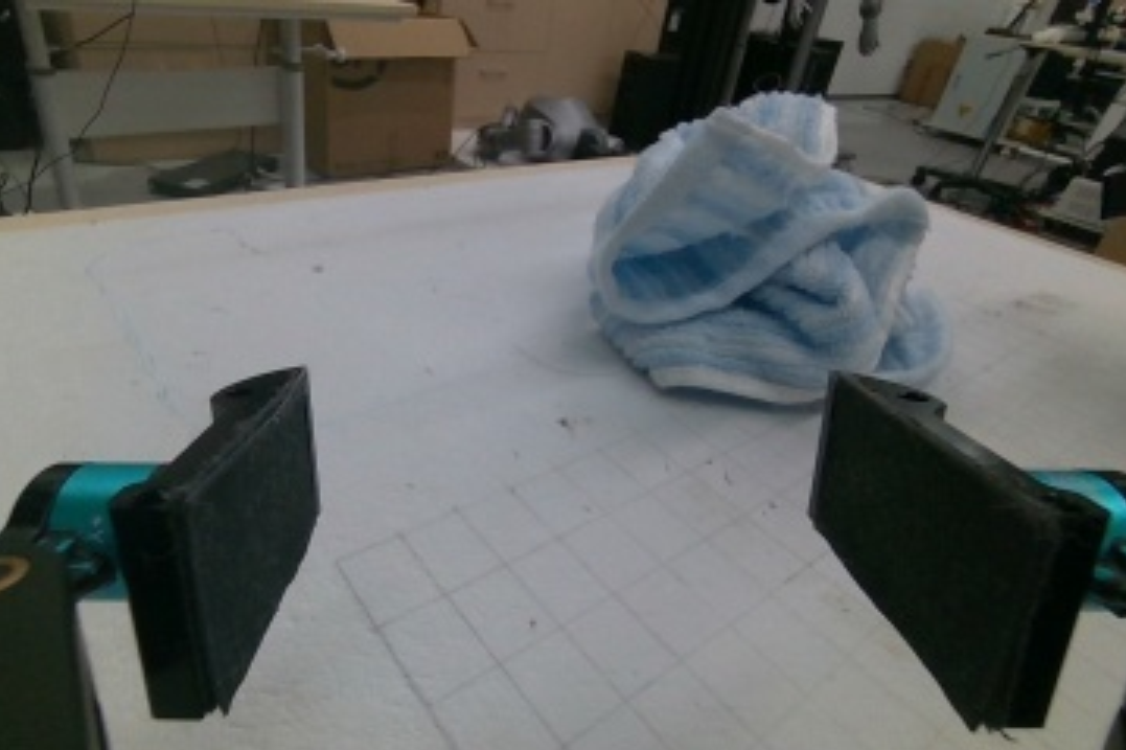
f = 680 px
the towel measured width (cm) = 13
